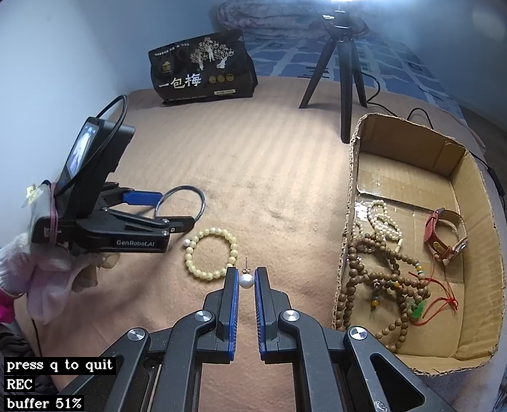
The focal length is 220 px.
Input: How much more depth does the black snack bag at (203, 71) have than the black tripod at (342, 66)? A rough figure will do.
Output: 144mm
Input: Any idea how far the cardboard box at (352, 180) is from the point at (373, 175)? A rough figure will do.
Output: 86mm
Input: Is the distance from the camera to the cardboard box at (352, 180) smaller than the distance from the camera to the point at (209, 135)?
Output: yes
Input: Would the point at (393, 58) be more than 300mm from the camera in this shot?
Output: yes
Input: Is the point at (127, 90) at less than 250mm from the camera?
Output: no
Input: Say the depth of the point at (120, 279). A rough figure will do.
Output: 222mm
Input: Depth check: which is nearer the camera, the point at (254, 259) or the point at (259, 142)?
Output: the point at (254, 259)
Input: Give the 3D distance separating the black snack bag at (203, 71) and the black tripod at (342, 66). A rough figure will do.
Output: 289mm
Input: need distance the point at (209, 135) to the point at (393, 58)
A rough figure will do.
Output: 848mm
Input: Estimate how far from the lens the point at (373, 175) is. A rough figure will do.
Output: 240mm
